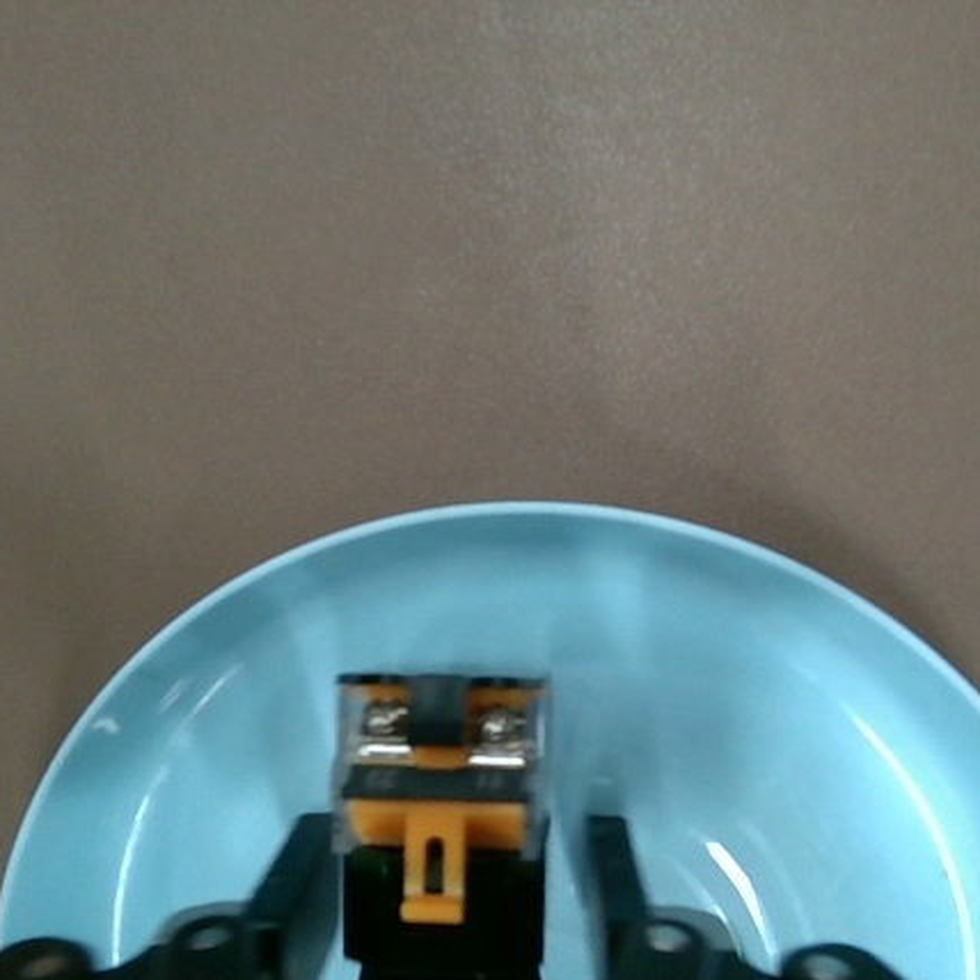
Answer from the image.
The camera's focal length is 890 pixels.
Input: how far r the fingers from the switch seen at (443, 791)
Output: 4.9 cm
